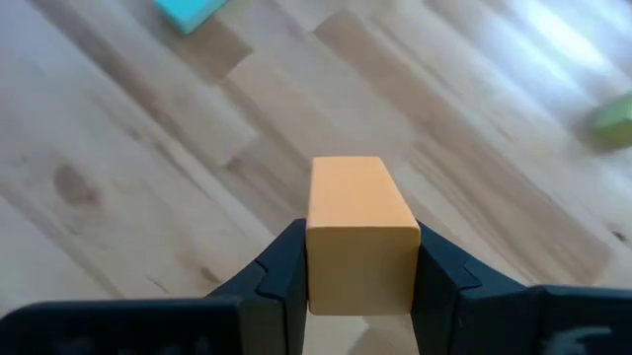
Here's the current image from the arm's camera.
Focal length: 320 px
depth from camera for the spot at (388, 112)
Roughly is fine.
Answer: Maybe 25 centimetres.
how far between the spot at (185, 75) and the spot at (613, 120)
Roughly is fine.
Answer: Somewhere around 34 centimetres.
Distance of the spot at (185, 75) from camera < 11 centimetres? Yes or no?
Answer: No.
